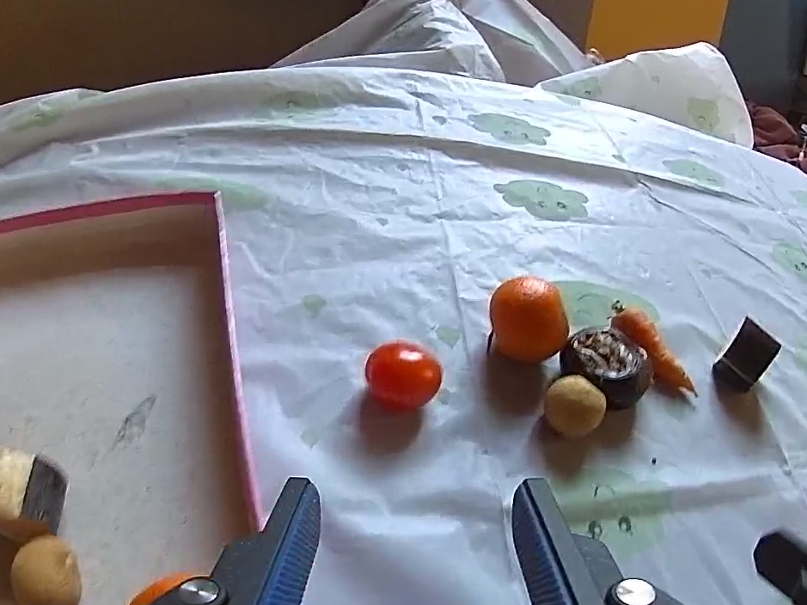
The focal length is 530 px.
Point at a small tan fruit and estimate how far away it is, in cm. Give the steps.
Location: (577, 407)
Edge pixels: (555, 431), (590, 383)
Span in pixels = √((590 − 555)² + (431 − 383)²) = 59 px
Real span ≈ 2.4 cm
Depth = focal length × real span / span in pixels = 530 × 2.4 / 59 = 21.6 cm
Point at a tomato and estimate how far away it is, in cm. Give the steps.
Location: (400, 372)
Edge pixels: (365, 371), (440, 379)
Span in pixels = √((440 − 365)² + (379 − 371)²) = 75 px
Real span ≈ 3.0 cm
Depth = focal length × real span / span in pixels = 530 × 3.0 / 75 = 21.2 cm
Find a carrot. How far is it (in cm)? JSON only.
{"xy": [629, 321], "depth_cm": 24.7}
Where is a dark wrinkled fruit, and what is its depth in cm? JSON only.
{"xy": [605, 357], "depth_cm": 22.5}
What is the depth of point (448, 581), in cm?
17.1
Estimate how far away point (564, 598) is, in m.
0.079
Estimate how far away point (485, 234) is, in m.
0.298
